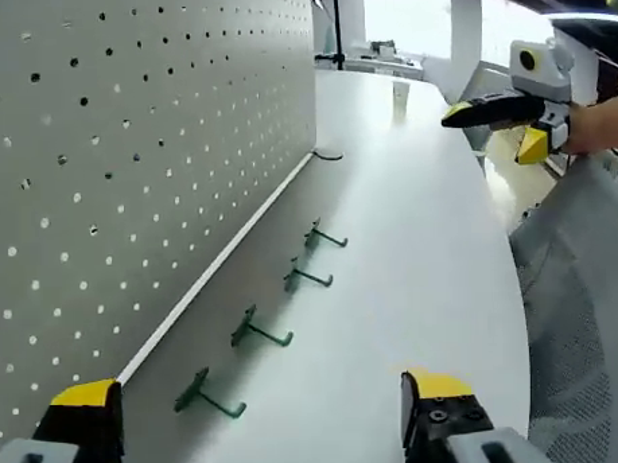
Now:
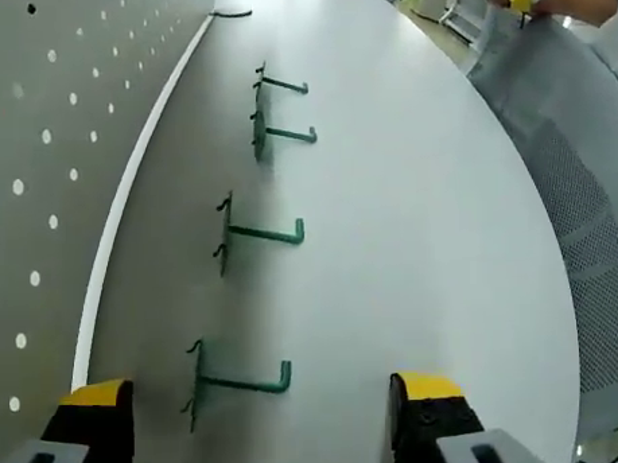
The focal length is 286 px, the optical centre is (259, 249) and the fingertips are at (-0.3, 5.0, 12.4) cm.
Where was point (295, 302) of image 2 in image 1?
[267, 377]
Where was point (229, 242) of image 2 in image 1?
[244, 332]
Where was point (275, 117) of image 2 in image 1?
[307, 263]
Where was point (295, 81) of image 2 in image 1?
[339, 236]
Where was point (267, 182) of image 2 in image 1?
[285, 305]
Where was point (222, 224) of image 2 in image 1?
[244, 320]
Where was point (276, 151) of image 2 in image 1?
[299, 286]
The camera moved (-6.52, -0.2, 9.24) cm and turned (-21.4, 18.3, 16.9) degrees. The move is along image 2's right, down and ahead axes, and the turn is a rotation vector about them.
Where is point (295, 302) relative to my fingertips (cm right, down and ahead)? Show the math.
Same point in image 1: (267, 377)
Lens distortion: small
Corrected for the turn = (267, 377) rotated by (21.4, -18.3, -16.9) degrees = (197, 271)
Parallax in x = 197 − 295 = -98 px
Pixels from centre = 197 − 259 = -62 px
Depth = (focal length × move right − pixels from centre × move ahead) / parallax = (286 × (-6.52) − (-62) × 9.24) / (-98) = (-1864.72 − (-572.88)) / (-98) = -1291.84 / (-98) = 13.2 cm
Right of the camera = (x − centre x) × depth / focal length = (295 − 259) × 13.2 / 286 = 1.7 cm
Down from the camera = (y − centre y) × depth / focal length = (302 − 249) × 13.2 / 286 = 2.4 cm
Offset = (right, down, depth) − fingertips = (1.7, 2.4, 13.2) − (-0.3, 5.0, 12.4) = (2.0, -2.6, 0.8) cm
Would the fingertips close on that exact spot? no
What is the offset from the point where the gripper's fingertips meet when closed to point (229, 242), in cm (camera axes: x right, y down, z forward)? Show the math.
Same point in image 1: (244, 332)
Lens distortion: small
Corrected for the turn = (244, 332) rotated by (21.4, -18.3, -16.9) degrees = (161, 240)
Parallax in x = 161 − 229 = -68 px
Pixels from centre = 161 − 259 = -98 px
Depth = (focal length × move right − pixels from centre × move ahead) / parallax = (286 × (-6.52) − (-98) × 9.24) / (-68) = (-1864.72 − (-905.52)) / (-68) = -959.2 / (-68) = 14.1 cm
Right of the camera = (x − centre x) × depth / focal length = (229 − 259) × 14.1 / 286 = -1.5 cm
Down from the camera = (y − centre y) × depth / focal length = (242 − 249) × 14.1 / 286 = -0.3 cm
Offset = (right, down, depth) − fingertips = (-1.5, -0.3, 14.1) − (-0.3, 5.0, 12.4) = (-1.2, -5.3, 1.7) cm
Would the fingertips close on that exact spot? no
